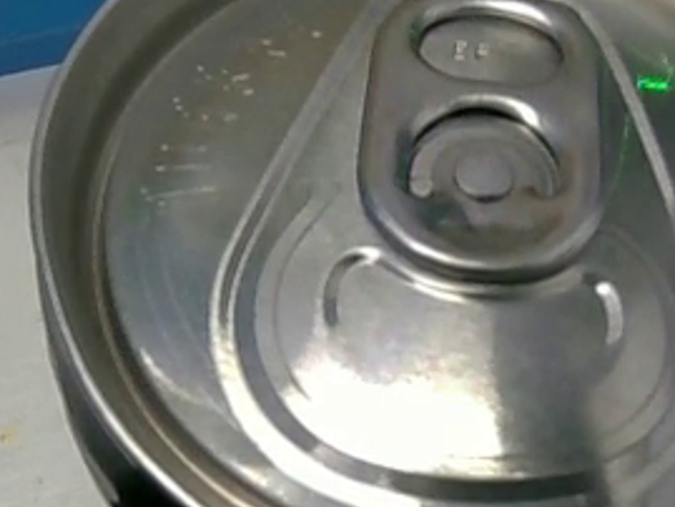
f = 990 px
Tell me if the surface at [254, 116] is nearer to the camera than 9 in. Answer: yes
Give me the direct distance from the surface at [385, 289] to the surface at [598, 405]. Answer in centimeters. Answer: 2.0 cm
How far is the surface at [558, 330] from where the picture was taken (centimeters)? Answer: 8.1 cm
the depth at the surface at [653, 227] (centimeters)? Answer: 8.8 cm
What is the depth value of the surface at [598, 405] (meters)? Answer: 0.078 m
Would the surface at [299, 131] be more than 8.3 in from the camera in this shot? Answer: no
